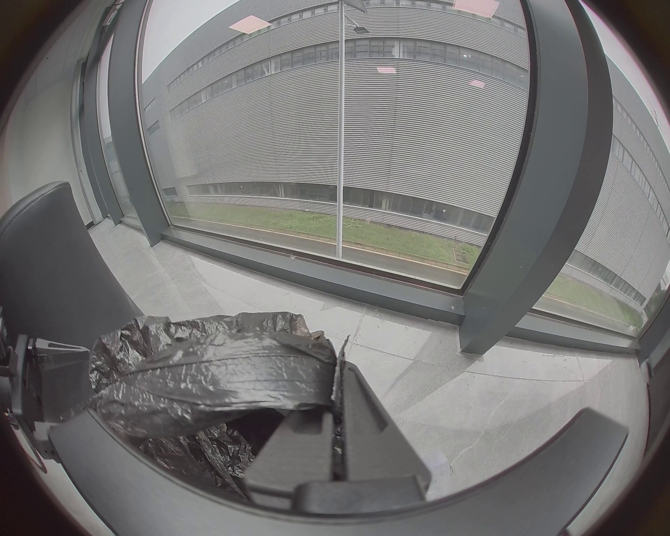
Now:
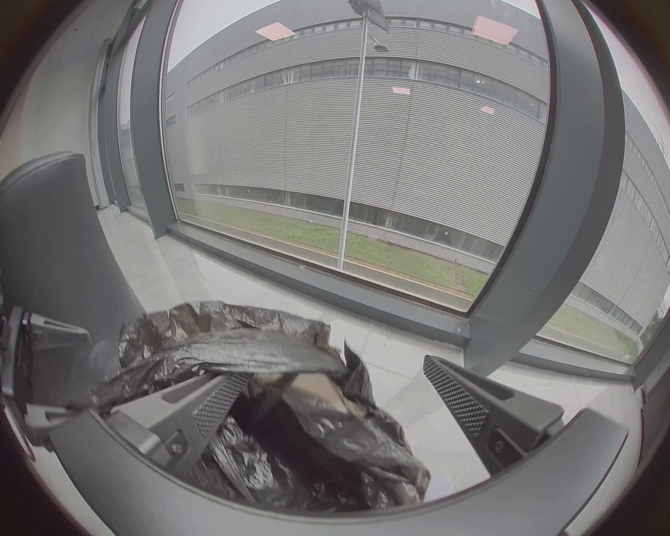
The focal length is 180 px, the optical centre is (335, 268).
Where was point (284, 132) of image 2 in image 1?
[270, 123]
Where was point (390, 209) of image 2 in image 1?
[385, 191]
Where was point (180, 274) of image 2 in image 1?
[182, 276]
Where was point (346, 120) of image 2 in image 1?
[332, 105]
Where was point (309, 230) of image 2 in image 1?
[305, 220]
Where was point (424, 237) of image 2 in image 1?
[422, 216]
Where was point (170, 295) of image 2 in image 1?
[171, 299]
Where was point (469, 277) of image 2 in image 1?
[470, 253]
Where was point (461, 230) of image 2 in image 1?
[457, 209]
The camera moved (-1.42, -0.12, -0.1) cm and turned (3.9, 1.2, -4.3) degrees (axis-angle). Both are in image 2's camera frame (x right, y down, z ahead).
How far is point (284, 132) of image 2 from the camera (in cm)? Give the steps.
In image 1: (270, 123)
Lens distortion: too large to triangulate
Depth ≈ 39.2 cm
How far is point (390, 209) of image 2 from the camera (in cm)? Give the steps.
In image 1: (385, 191)
Lens distortion: small
Without the rotation = (385, 191) rotated by (-3.9, -1.2, 4.3) degrees = (385, 209)
Shift in x = 385 − 390 = -5 px, too small to triangulate
Depth ≈ 40.1 cm
